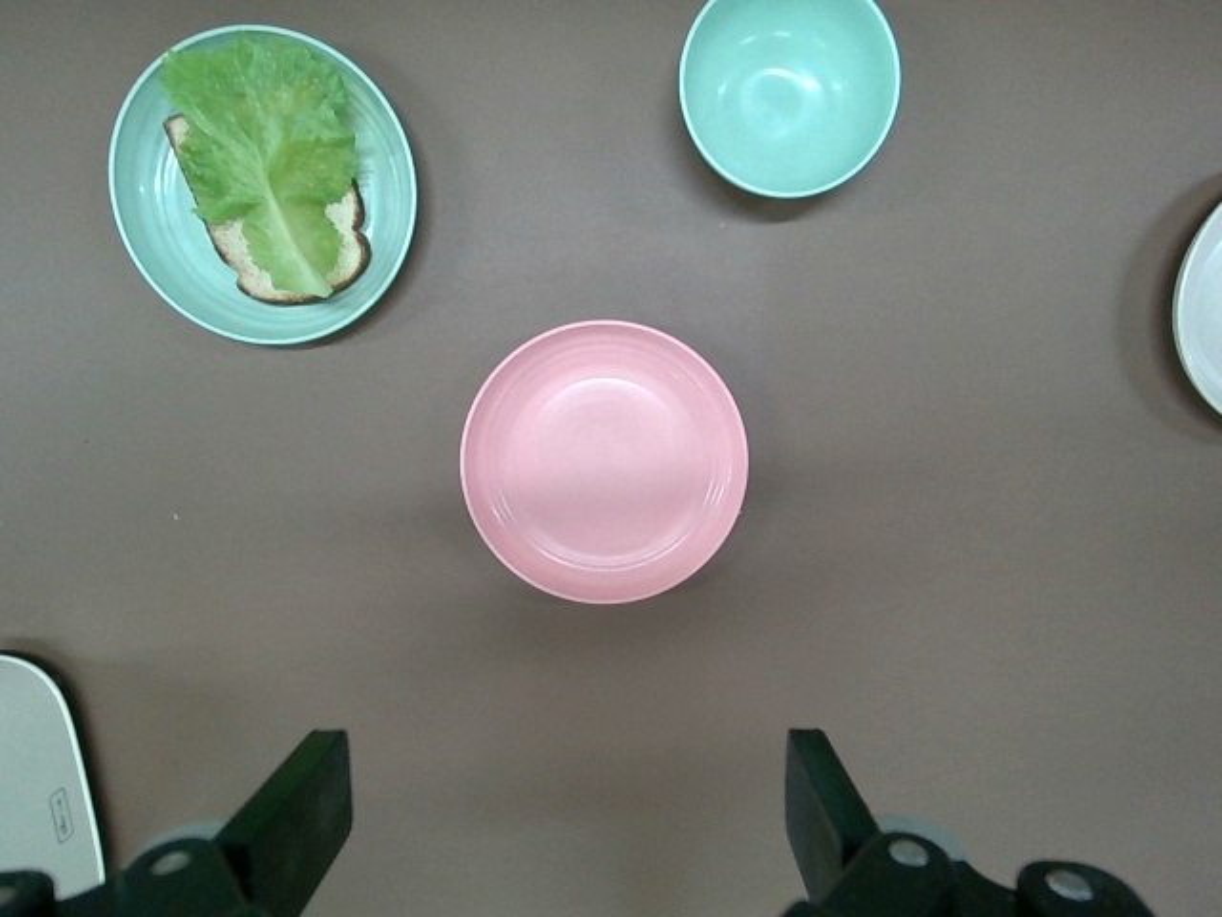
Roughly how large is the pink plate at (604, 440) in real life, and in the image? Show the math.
True size ≈ 19.8 cm
Opposite edges: (461, 462), (747, 462)
Size in the image = 747 - 461 = 286 px
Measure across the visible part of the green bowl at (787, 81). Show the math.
True size ≈ 13.2 cm
Opposite edges: (680, 99), (898, 99)
Size in the image = 898 - 680 = 218 px
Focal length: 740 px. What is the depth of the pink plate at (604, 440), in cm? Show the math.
Depth = focal length · true size / size in the image = 740 · 19.8 / 286 = 51.2 cm
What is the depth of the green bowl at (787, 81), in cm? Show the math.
Depth = focal length · true size / size in the image = 740 · 13.2 / 218 = 44.8 cm
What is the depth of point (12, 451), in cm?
53.0
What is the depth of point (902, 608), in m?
0.551
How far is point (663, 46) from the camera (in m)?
0.492
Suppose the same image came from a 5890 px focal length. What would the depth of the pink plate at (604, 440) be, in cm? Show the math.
Depth = focal length · true size / size in the image = 5890 · 19.8 / 286 = 407.8 cm
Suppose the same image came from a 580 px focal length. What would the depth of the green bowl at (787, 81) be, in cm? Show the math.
Depth = focal length · true size / size in the image = 580 · 13.2 / 218 = 35.1 cm
